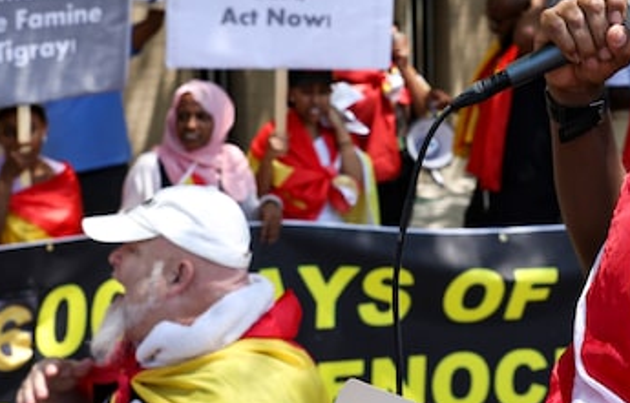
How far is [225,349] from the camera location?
3034mm

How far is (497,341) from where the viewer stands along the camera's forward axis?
15.7 feet

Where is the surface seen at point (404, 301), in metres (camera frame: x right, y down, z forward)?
(0.29, 0.32, 4.80)

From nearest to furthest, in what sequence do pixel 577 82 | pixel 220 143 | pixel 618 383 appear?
1. pixel 618 383
2. pixel 577 82
3. pixel 220 143

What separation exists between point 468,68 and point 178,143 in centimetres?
578

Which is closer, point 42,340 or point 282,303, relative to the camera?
point 282,303

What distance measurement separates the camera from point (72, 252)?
448 cm

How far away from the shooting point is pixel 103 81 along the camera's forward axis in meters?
5.75

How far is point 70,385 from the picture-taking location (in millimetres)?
3343

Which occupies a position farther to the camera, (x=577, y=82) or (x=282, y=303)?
(x=282, y=303)

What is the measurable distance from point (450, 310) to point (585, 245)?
237 centimetres

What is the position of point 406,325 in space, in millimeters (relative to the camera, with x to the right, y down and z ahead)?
(289, 392, 4718)

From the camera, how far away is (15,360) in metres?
4.38

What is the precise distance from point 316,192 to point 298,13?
0.75 meters

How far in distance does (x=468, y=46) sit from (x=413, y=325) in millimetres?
6732

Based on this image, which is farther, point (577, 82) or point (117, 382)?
point (117, 382)

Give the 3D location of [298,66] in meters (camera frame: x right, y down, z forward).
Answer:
(-0.06, -0.53, 5.89)

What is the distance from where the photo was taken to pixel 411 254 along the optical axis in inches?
187

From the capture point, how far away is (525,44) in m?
6.29

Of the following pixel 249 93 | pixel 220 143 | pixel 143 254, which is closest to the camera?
pixel 143 254

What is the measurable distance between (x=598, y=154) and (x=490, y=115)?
4.13 meters

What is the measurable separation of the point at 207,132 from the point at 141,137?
428cm

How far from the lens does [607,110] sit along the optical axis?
7.40ft
